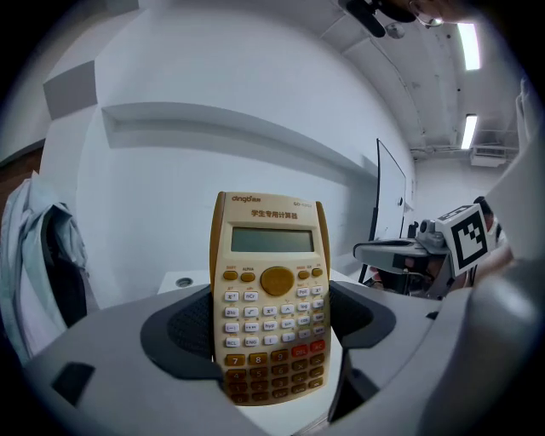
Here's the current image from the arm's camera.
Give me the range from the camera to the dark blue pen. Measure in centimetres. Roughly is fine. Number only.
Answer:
Dark blue pen not found.
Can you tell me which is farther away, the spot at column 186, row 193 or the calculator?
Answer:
spot at column 186, row 193
